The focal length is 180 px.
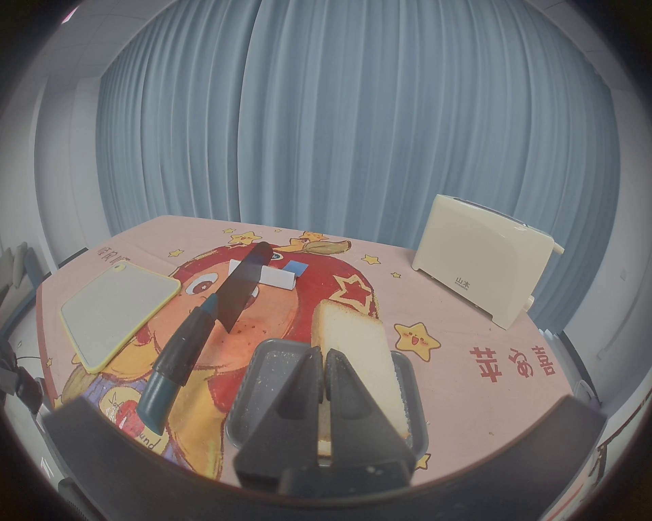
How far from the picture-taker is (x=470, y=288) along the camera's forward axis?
0.789 ft

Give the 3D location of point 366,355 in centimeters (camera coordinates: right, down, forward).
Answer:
(2.4, 5.7, 9.7)

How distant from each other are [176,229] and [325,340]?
0.59 m

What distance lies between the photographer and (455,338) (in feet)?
0.63

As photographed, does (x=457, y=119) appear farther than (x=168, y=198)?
No

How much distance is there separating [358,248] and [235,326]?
31.0 cm

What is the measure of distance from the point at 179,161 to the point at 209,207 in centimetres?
46.3

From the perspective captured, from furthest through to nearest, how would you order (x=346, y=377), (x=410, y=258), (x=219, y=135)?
(x=219, y=135)
(x=410, y=258)
(x=346, y=377)

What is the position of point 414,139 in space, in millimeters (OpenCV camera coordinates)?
(407, -567, 663)

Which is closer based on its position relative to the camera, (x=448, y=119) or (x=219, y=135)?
(x=448, y=119)

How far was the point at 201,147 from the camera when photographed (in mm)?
871

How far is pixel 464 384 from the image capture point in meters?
0.13

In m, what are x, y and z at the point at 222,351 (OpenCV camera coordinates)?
(-0.108, 0.094, 0.156)

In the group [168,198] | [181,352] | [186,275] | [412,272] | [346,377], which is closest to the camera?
[346,377]

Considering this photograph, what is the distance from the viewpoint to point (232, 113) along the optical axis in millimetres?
724

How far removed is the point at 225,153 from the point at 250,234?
30.86 inches

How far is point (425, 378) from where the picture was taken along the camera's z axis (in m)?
0.15

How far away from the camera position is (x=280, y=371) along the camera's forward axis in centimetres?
14.4

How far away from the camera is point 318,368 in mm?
71

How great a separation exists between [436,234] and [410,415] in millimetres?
278

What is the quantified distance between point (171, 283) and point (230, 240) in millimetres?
186

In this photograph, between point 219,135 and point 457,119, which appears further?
point 219,135

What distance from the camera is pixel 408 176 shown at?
0.76 metres
